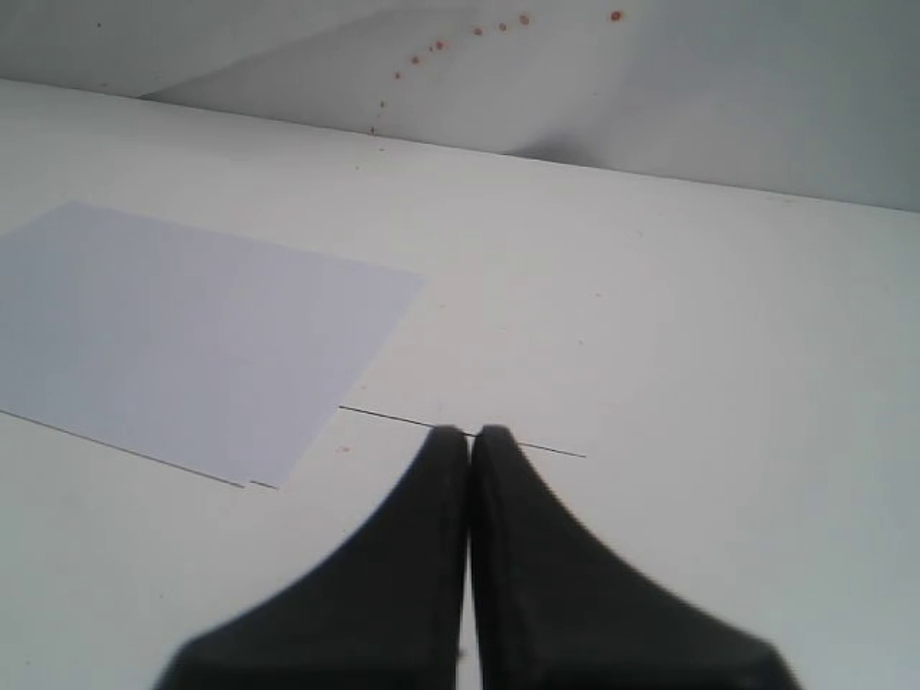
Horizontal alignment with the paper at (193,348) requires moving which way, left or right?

left

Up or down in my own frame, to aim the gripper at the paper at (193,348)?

down

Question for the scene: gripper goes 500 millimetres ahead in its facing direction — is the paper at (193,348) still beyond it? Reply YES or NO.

NO

